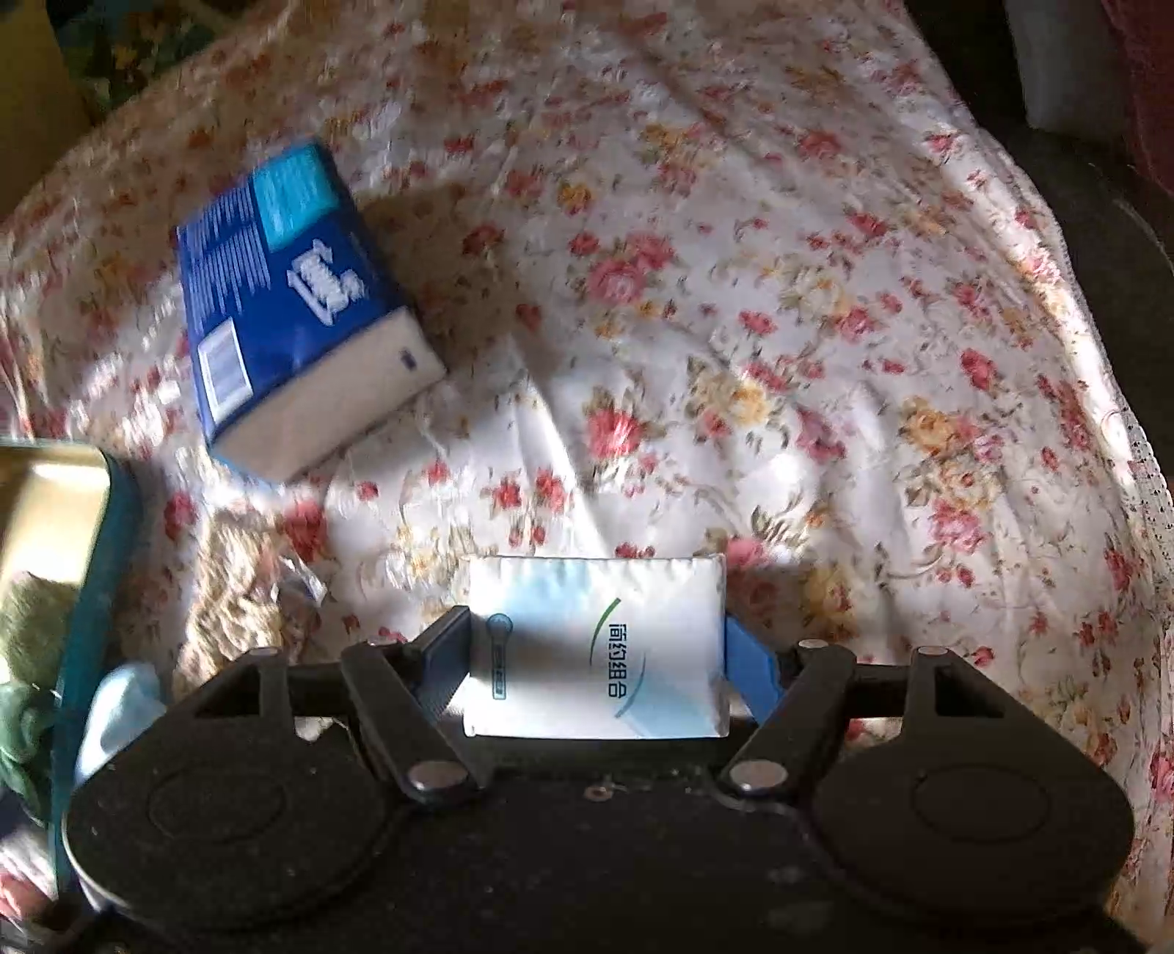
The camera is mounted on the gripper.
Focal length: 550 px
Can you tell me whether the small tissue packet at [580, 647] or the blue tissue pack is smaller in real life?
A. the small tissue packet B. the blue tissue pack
A
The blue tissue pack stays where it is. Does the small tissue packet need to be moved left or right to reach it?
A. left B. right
A
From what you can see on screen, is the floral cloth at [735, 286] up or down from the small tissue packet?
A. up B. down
A
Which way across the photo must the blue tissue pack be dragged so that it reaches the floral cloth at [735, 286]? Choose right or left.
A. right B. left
A
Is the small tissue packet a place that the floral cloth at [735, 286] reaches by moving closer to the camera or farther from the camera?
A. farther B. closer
B
